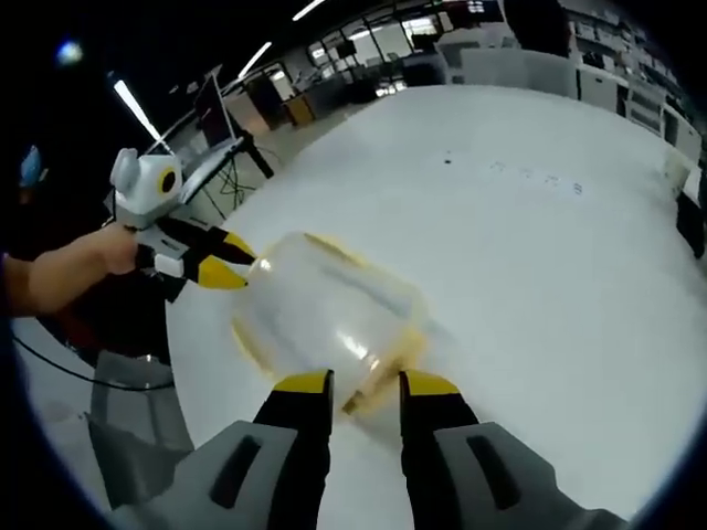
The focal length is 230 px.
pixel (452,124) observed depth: 41.2 centimeters.
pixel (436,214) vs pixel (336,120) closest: Pixel (436,214).
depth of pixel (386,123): 54.4 centimeters.
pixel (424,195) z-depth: 30.0 centimeters.
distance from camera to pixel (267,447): 4.6 centimeters.
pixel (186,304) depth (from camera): 41.2 centimeters.
